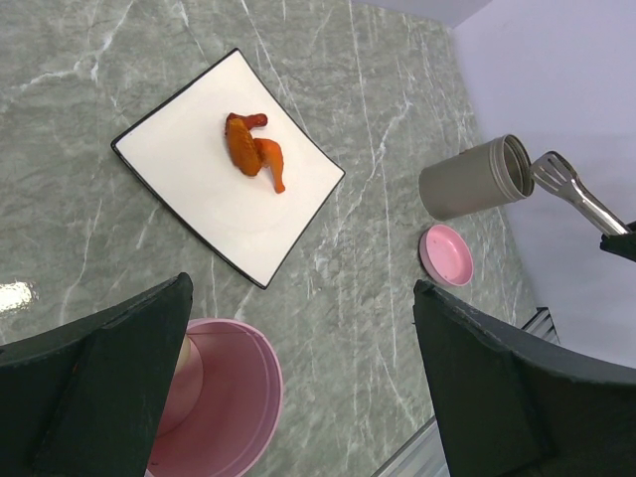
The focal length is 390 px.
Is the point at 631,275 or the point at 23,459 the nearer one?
the point at 23,459

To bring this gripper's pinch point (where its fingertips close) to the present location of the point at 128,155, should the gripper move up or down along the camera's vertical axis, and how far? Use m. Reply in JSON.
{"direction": "up", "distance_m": 0.101}

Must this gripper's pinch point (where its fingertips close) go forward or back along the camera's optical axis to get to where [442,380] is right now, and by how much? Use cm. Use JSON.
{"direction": "back", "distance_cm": 3.4}

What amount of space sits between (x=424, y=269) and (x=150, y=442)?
0.594 metres

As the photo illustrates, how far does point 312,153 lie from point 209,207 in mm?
172

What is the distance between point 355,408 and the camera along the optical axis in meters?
0.513

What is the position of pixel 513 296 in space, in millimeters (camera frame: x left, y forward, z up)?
(-426, 837, -120)

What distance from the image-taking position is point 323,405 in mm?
483

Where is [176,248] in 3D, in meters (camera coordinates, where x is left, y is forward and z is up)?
(0.148, 0.409, -0.008)

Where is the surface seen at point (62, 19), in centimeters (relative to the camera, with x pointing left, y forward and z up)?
(25.3, 38.2, 22.0)

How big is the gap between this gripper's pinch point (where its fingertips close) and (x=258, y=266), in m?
0.298

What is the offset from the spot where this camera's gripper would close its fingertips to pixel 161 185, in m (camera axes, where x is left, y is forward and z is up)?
(0.153, 0.247, 0.075)

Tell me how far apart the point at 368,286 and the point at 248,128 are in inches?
10.87

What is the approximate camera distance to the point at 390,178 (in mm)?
653

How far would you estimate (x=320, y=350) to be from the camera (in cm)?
49.7

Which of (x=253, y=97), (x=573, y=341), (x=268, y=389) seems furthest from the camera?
(x=573, y=341)

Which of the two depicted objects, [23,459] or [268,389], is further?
[268,389]

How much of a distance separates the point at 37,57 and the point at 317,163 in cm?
32.0

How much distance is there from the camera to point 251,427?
0.286m

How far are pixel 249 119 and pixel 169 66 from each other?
10.8cm

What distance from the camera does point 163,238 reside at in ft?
1.321

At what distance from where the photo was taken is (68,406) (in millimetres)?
77

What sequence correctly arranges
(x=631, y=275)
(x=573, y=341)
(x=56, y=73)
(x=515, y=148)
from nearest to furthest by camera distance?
(x=56, y=73), (x=515, y=148), (x=631, y=275), (x=573, y=341)

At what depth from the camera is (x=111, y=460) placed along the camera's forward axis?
94 millimetres

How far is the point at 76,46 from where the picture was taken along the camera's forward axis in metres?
0.385

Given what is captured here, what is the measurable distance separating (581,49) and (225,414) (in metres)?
0.912

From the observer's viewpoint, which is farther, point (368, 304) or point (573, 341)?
point (573, 341)
